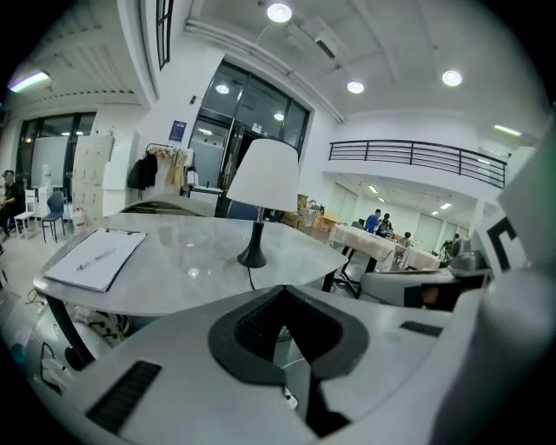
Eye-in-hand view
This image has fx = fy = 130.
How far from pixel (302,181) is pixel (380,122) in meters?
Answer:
3.66
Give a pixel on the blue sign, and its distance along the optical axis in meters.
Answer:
(176,130), 2.13 m
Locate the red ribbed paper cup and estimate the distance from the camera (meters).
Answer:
not in this picture
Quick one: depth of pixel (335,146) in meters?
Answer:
4.73
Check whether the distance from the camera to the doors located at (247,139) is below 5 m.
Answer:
yes
